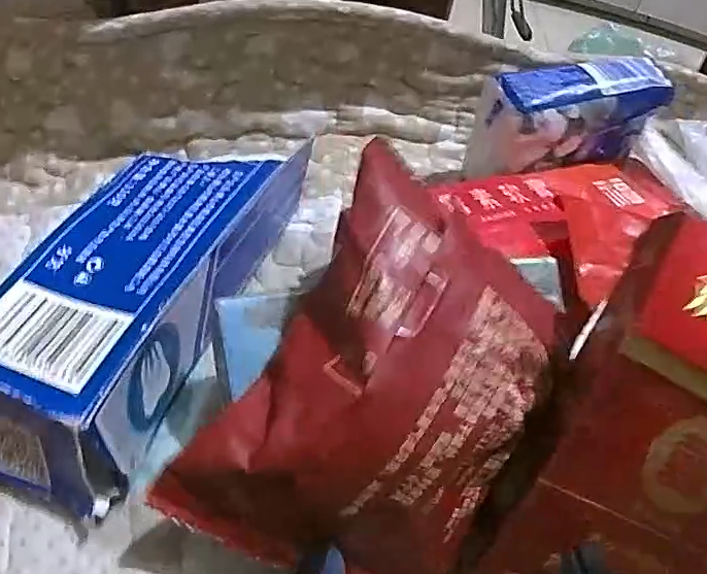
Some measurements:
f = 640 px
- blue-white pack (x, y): (564, 113)
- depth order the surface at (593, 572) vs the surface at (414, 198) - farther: surface at (414, 198)
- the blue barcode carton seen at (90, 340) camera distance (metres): 0.133
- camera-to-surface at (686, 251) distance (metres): 0.104
